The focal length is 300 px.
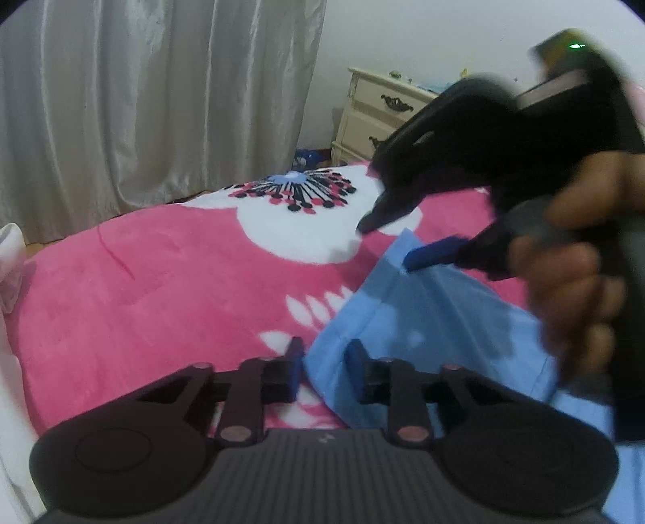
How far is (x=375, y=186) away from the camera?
31.5 centimetres

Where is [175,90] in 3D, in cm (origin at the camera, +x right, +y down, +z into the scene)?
(-49.3, -58.3, 76.2)

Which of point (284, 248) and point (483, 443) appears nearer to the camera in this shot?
point (483, 443)

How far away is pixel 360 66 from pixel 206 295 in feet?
4.471

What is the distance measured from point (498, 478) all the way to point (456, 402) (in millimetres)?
30

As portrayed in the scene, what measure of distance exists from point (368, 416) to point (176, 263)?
151mm

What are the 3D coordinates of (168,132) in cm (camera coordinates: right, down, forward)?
(-53.7, -46.6, 84.0)

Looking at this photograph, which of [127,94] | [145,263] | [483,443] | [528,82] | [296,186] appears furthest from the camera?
[528,82]

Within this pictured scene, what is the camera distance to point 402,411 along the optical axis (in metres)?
0.064

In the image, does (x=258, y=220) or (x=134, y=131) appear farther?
(x=134, y=131)

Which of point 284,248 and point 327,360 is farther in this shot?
point 284,248

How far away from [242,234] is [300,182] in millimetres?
102

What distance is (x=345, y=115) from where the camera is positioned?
111.2 centimetres

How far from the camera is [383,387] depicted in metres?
0.091

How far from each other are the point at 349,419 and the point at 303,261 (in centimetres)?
11.6

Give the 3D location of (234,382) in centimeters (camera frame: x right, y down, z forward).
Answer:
(-2.7, 3.3, 8.0)

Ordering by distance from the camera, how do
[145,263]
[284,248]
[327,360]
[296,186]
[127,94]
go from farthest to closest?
[127,94]
[296,186]
[284,248]
[145,263]
[327,360]

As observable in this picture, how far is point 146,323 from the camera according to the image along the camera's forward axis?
0.483 ft

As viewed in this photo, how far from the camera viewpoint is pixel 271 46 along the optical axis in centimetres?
84.8

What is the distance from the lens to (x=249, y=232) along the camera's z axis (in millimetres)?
219

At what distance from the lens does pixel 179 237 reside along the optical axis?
201mm

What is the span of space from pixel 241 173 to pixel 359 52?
0.766 m

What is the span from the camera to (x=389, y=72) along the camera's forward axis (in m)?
1.129
